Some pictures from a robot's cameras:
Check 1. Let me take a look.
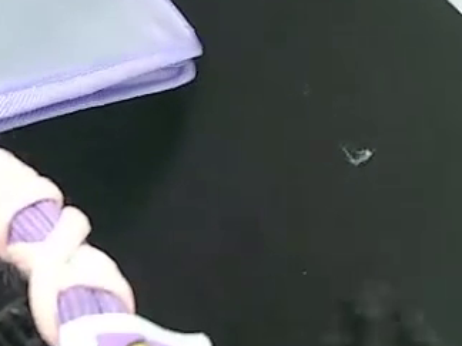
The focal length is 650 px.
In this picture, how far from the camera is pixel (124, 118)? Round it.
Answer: 35 cm
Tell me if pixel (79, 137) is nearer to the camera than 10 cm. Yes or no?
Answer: no
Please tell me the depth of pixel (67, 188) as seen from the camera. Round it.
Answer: 32 cm
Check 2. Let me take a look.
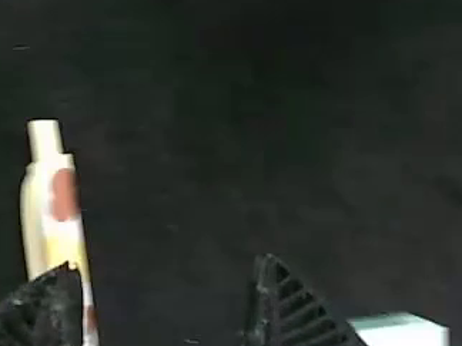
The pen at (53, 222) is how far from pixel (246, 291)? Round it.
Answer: 7 cm
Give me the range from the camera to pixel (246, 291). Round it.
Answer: 21 cm
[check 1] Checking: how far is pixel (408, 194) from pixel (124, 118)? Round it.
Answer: 20 cm
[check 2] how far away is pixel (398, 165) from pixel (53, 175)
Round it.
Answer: 12 cm
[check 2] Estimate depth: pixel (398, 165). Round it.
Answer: 23 cm
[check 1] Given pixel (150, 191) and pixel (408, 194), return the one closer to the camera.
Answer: pixel (150, 191)
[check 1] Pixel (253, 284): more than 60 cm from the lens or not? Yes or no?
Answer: no
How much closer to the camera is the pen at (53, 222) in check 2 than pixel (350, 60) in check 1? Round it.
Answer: 26 cm
